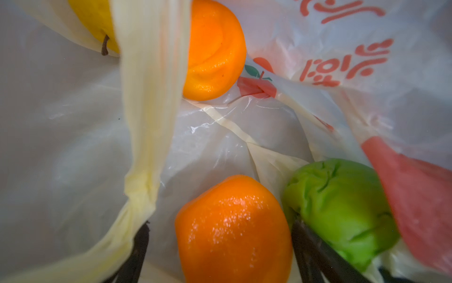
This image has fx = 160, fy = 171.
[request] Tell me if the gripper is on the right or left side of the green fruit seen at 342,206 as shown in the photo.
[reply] left
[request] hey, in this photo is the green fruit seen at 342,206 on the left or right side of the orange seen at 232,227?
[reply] right
